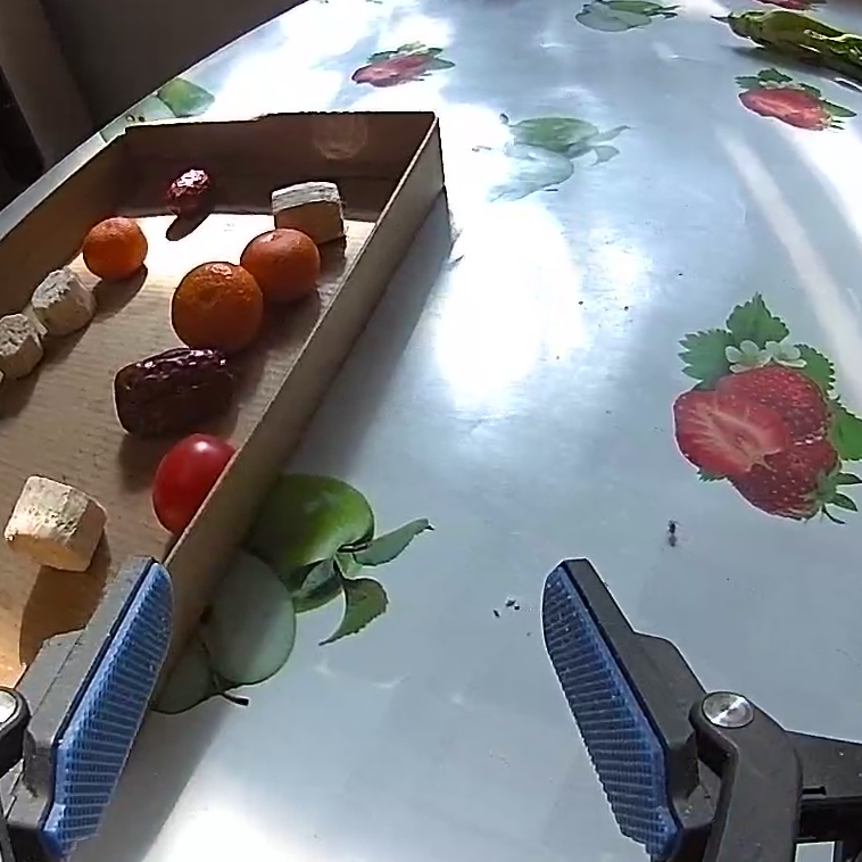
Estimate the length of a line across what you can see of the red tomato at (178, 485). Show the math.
Actual size ≈ 3.0 cm
Opposite edges: (156, 516), (213, 436)
Size in the image = √((213 - 156)² + (516 - 436)²) = 98 px
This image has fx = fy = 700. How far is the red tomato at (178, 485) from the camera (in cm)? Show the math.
Depth = focal length × actual size / size in the image = 700 × 3.0 / 98 = 21.4 cm
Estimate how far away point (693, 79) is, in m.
0.366
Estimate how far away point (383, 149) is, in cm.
32.6
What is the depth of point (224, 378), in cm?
24.3
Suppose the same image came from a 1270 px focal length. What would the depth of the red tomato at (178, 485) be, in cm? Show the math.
Depth = focal length × actual size / size in the image = 1270 × 3.0 / 98 = 38.9 cm
